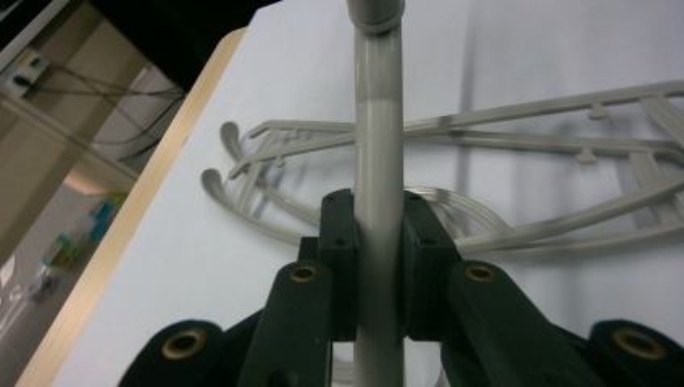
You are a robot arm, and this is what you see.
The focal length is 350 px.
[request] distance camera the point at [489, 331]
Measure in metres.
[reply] 0.05
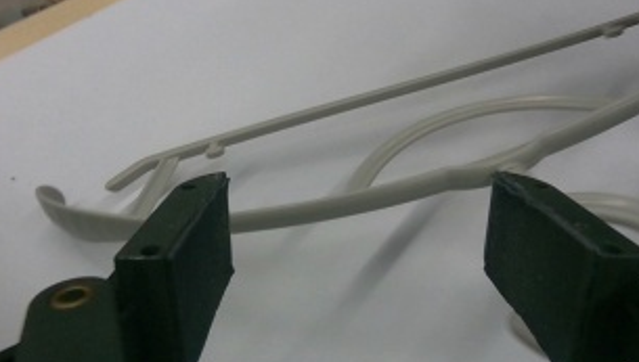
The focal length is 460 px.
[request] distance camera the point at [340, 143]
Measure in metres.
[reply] 0.28
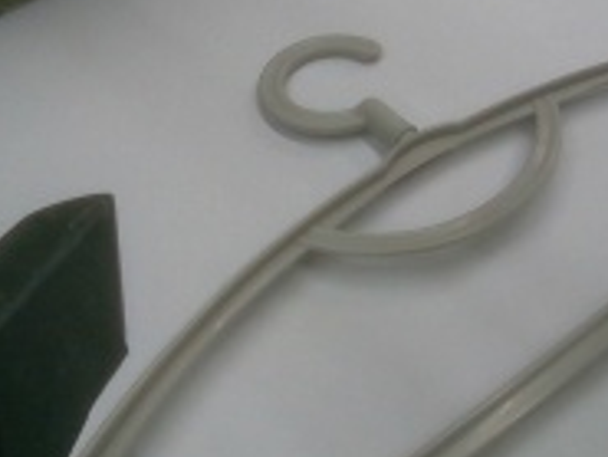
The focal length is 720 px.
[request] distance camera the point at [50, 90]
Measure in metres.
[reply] 0.32
